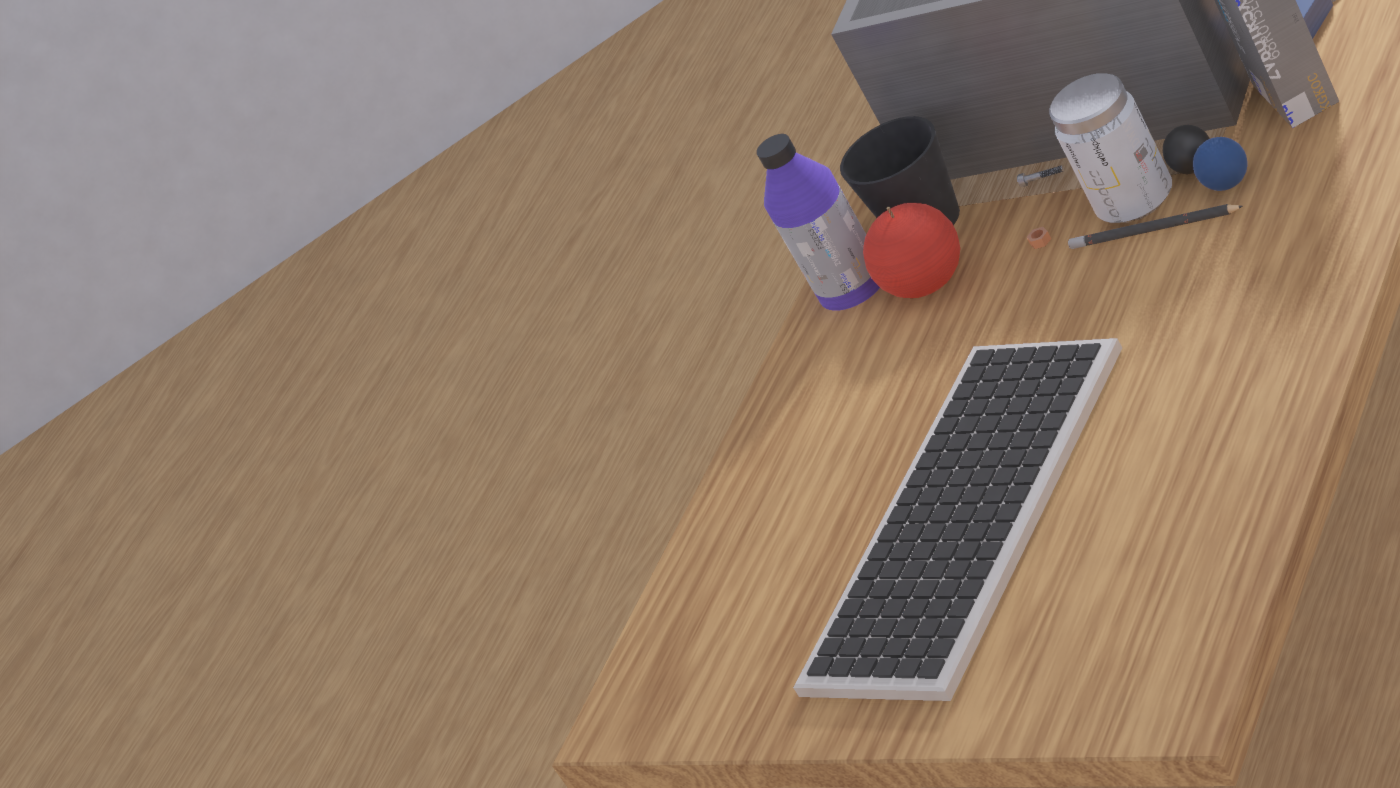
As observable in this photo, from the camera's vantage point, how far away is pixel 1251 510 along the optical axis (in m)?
2.118

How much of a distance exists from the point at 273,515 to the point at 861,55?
2.087 m

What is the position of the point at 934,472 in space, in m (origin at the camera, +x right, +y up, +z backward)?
(0.177, -0.059, -2.289)

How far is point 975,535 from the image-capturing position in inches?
87.03

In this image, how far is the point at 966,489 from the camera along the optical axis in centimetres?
225.6

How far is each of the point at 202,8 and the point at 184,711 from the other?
1.229m

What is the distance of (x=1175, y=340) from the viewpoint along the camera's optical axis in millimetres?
2302

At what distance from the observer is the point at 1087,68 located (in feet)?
8.149

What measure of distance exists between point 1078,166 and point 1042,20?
13.2 centimetres

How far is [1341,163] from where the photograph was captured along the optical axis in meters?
2.371

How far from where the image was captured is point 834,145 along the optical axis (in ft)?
14.702

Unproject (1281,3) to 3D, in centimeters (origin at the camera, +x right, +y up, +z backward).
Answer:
(45.6, 30.6, -237.7)

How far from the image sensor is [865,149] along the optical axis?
8.448 ft

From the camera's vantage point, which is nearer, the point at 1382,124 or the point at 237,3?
the point at 1382,124

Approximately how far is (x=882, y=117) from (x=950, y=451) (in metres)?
0.402

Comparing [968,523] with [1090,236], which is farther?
[1090,236]

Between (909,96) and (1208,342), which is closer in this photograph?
(1208,342)
